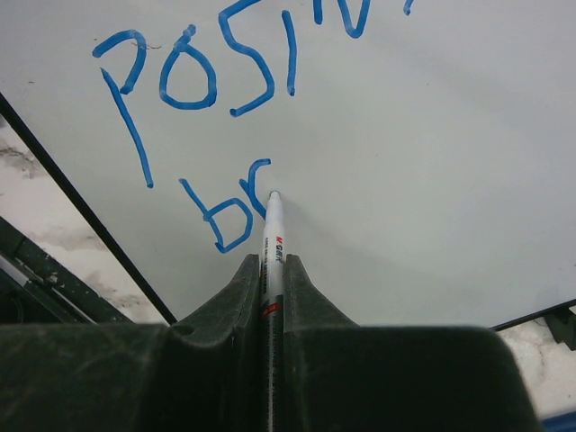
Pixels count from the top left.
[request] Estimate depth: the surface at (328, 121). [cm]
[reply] 17.8
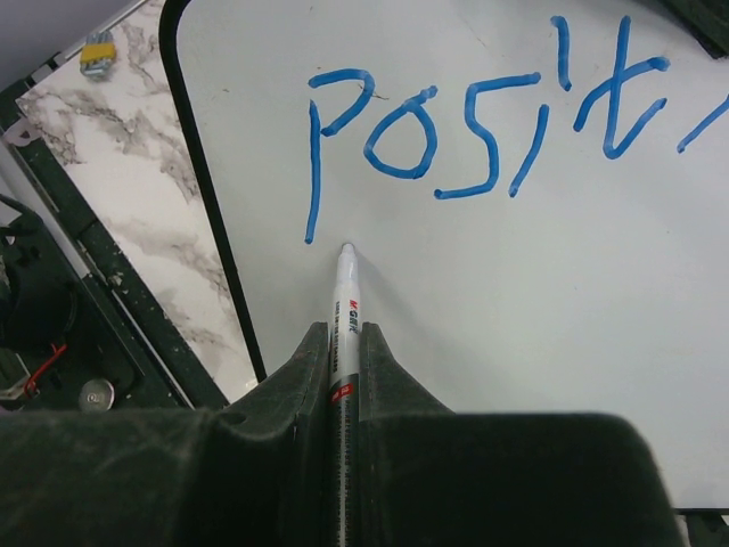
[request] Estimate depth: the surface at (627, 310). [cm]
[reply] 20.4
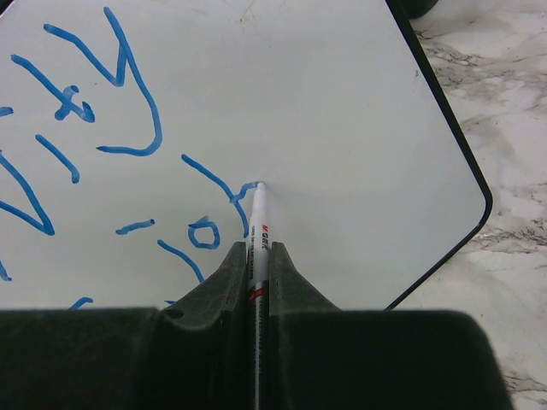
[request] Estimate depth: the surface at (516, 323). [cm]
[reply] 27.1
